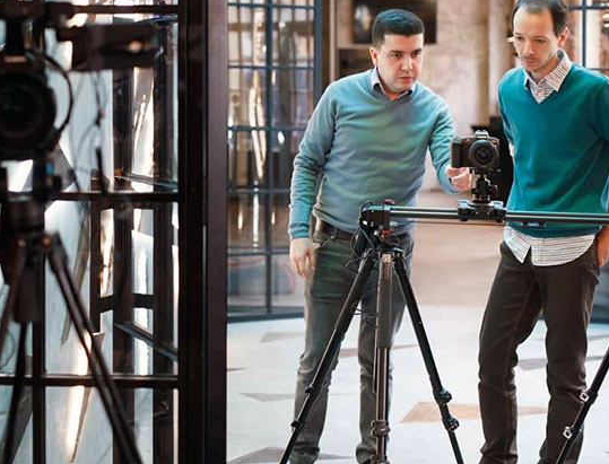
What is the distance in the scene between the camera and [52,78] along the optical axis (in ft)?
8.66

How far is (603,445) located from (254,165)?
2.98 m

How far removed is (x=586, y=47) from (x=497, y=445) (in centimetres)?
362

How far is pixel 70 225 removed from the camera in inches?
104

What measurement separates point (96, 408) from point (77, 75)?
806 millimetres

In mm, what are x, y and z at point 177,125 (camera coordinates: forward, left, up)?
(2670, 300, 251)

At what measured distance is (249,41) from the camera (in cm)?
645

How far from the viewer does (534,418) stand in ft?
14.8

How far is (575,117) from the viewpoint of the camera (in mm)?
3109

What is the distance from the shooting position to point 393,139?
338 centimetres

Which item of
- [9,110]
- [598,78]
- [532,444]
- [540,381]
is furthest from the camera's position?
[540,381]

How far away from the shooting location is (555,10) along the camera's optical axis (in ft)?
10.2

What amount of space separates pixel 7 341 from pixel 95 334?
205mm

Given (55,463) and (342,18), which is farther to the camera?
(342,18)

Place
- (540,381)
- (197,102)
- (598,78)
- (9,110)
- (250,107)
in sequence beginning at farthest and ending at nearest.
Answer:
(250,107) > (540,381) > (598,78) > (197,102) > (9,110)

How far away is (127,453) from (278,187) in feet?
15.5

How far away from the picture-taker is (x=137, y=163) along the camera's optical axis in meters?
2.67

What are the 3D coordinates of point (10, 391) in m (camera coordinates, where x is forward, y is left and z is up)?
(2.64, 0.69, -0.37)

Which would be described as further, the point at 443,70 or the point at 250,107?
the point at 443,70

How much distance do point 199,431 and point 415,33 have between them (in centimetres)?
134

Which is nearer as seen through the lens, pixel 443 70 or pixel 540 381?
pixel 540 381

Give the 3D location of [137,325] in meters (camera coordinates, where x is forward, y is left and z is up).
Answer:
(2.71, 0.40, -0.22)

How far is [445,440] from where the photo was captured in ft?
13.8
